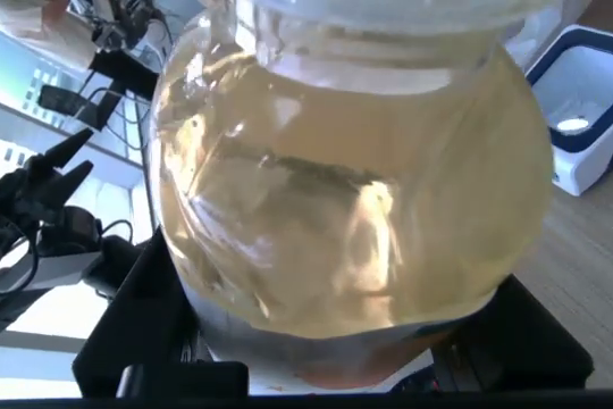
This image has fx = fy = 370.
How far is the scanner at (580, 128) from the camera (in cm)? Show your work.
Actual size ≈ 14.9 cm
Endpoints: (580, 25), (580, 194)
Size in the image = 194 - 25 = 169 px
Depth = focal length · actual size / size in the image = 370 · 14.9 / 169 = 32.6 cm
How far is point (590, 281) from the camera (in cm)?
31.1
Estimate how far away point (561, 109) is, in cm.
32.1
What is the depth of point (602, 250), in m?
0.313
